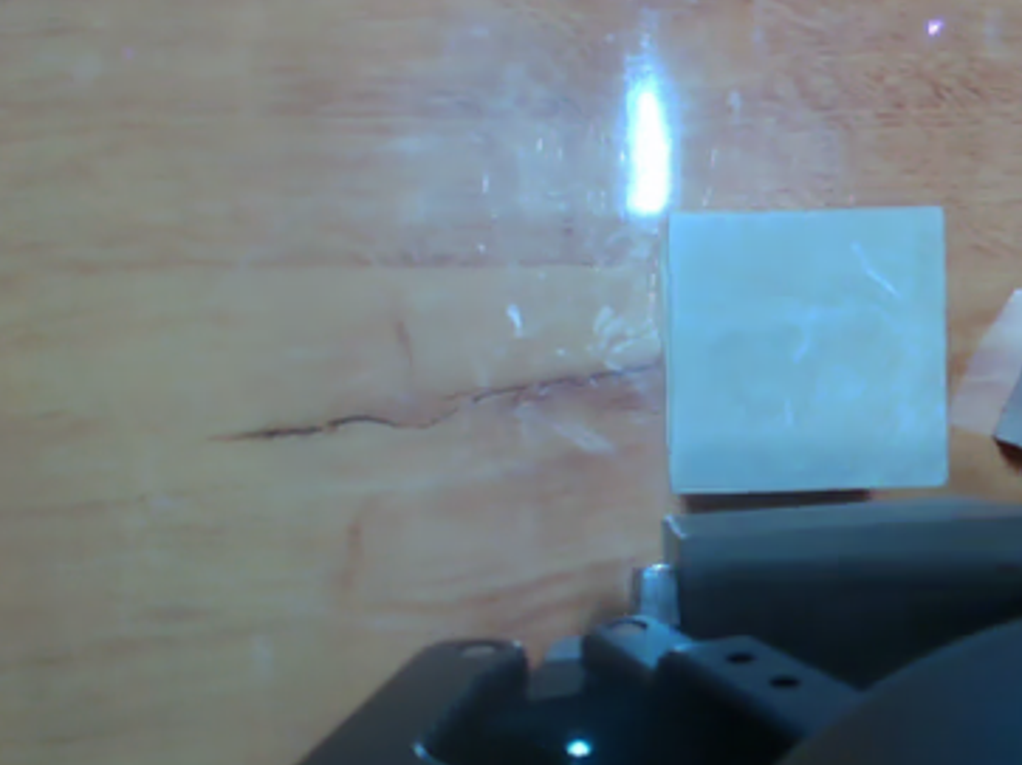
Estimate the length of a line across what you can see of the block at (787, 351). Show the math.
Real span ≈ 5.7 cm
Endpoints: (667, 353), (944, 349)
Span in pixels = √((944 − 667)² + (353 − 349)²) = 277 px
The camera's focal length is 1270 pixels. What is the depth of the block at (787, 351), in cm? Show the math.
Depth = focal length × real span / span in pixels = 1270 × 5.7 / 277 = 26.1 cm
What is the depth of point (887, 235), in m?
0.26
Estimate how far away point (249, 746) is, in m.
0.44
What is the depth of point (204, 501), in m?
0.44
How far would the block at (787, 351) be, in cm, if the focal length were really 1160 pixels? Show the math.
Depth = focal length × real span / span in pixels = 1160 × 5.7 / 277 = 23.9 cm
